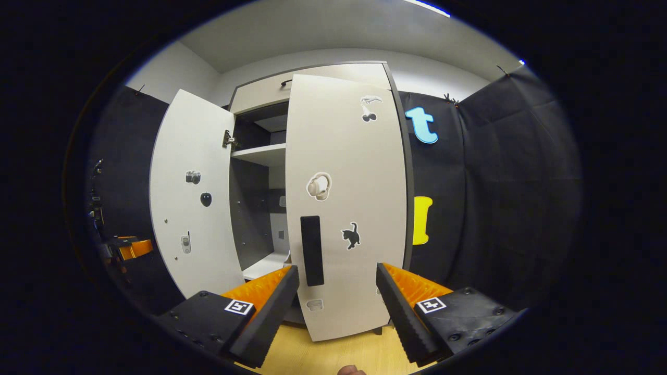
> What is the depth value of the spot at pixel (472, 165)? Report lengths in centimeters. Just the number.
78.5
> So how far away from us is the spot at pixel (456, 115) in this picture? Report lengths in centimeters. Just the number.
86.3
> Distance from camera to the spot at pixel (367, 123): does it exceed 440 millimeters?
nope
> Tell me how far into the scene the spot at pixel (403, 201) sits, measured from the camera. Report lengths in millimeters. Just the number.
353
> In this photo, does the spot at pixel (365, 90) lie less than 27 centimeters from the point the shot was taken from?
nope
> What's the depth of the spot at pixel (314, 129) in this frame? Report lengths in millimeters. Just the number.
320
